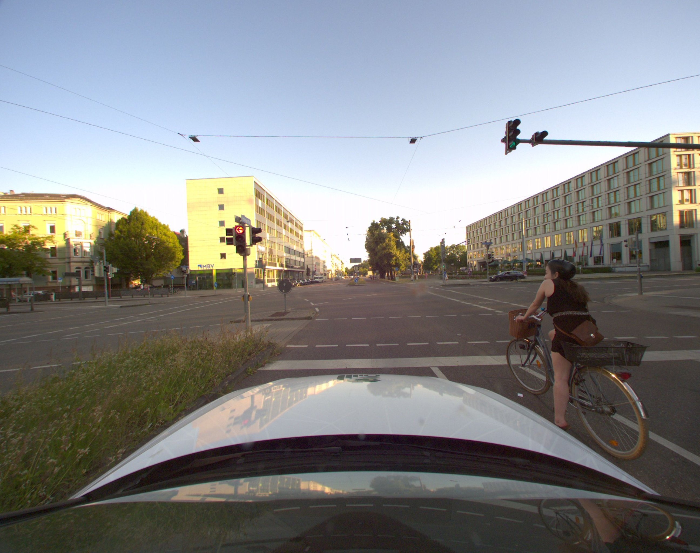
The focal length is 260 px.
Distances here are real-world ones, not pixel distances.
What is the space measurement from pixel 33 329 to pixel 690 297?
30.3 metres

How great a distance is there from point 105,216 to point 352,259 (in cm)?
4848

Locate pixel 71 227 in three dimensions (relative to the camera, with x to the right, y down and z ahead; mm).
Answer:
(-48182, -7985, 44571)

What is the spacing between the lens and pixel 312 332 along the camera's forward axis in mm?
7399

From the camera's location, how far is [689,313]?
29.7 feet

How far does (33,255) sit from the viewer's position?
131ft

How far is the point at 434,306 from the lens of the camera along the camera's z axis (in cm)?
1247

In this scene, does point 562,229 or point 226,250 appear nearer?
point 226,250

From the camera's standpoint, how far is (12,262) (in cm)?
3677

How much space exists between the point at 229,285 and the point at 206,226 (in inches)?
512

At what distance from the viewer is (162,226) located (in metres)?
50.2

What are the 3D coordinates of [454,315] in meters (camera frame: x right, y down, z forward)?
(3.78, 1.51, 9.90)

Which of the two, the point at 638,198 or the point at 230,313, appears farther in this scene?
the point at 638,198

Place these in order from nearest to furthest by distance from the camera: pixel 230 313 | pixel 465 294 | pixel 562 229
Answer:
pixel 230 313 → pixel 465 294 → pixel 562 229

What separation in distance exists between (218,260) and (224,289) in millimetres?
9351

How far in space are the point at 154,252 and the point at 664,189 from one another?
8953 cm

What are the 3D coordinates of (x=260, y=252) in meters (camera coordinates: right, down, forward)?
(-20.45, -4.82, 56.85)

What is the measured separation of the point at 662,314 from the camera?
9176 millimetres

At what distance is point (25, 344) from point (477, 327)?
47.1 ft

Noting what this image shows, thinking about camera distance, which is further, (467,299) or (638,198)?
(638,198)

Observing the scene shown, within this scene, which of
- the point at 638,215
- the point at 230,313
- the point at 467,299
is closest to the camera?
the point at 230,313

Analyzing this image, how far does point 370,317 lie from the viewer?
32.8 feet

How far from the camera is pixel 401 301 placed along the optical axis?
15.3 meters
